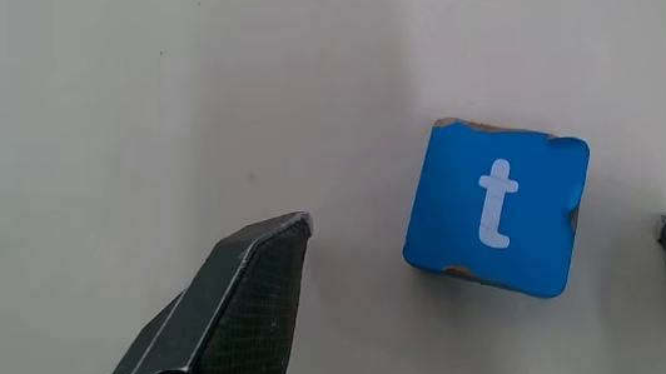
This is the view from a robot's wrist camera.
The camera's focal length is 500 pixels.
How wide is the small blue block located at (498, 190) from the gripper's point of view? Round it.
roughly 3 cm
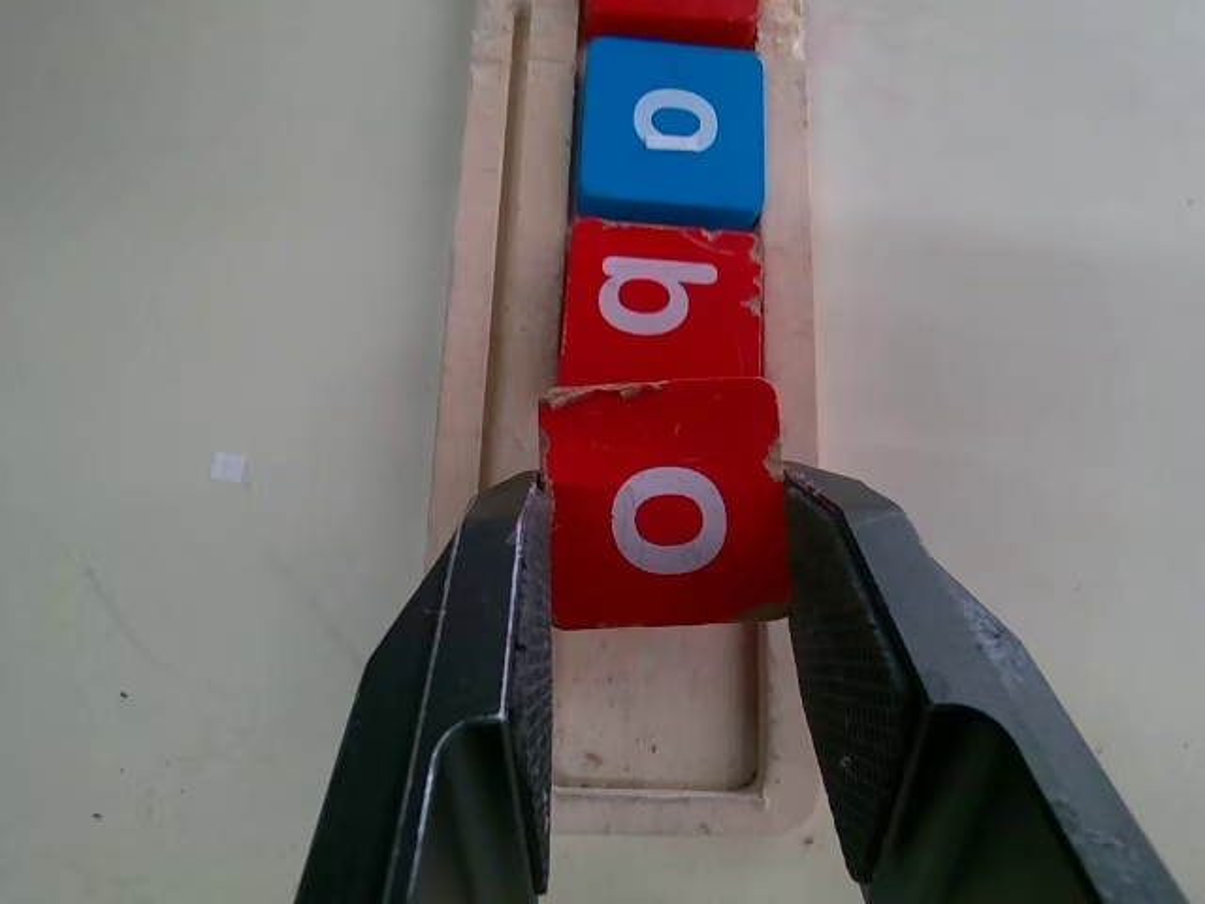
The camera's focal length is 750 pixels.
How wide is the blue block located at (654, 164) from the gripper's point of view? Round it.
roughly 3 cm
